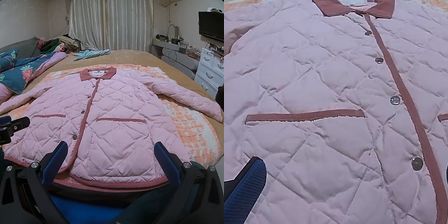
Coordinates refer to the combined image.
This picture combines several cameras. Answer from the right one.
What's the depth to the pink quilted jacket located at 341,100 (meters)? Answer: 0.294
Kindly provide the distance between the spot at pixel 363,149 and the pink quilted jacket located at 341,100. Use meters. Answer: 0.079
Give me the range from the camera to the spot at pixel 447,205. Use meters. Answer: 0.195
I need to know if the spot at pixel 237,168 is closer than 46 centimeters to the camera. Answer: yep
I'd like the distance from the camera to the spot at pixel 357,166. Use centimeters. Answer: 23.0
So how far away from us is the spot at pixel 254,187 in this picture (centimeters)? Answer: 10.0
